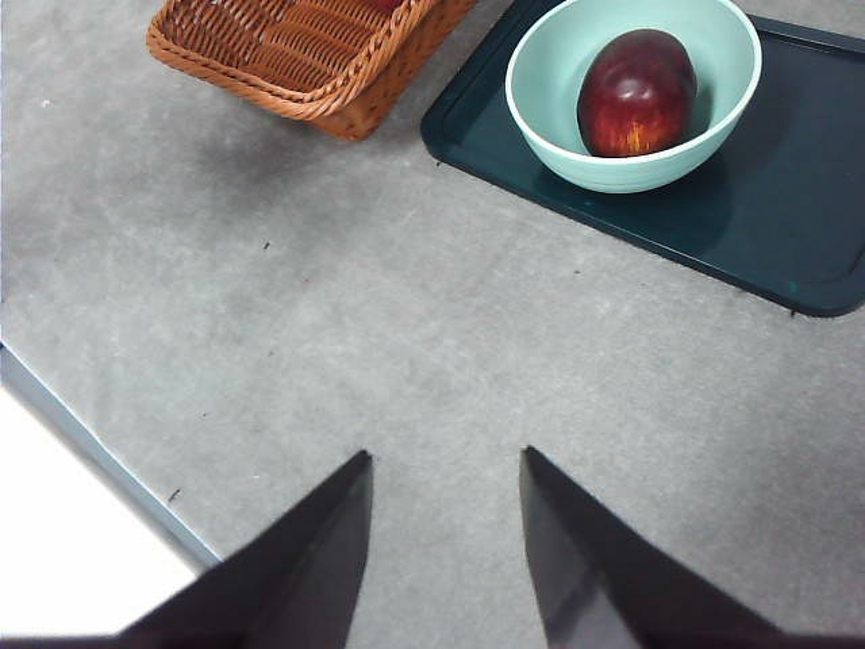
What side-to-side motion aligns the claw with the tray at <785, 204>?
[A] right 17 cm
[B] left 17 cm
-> [A] right 17 cm
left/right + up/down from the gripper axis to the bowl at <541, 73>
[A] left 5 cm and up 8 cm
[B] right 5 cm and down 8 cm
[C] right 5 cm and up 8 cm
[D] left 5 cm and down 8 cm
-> [C] right 5 cm and up 8 cm
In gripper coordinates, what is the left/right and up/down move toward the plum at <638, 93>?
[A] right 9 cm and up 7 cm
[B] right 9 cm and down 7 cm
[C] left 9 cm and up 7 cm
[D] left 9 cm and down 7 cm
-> [A] right 9 cm and up 7 cm
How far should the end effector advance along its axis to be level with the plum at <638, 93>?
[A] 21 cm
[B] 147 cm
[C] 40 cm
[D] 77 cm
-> [A] 21 cm
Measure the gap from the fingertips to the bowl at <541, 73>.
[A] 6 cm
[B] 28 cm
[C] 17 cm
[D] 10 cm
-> [B] 28 cm
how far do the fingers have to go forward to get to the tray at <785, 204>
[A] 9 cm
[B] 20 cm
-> [B] 20 cm
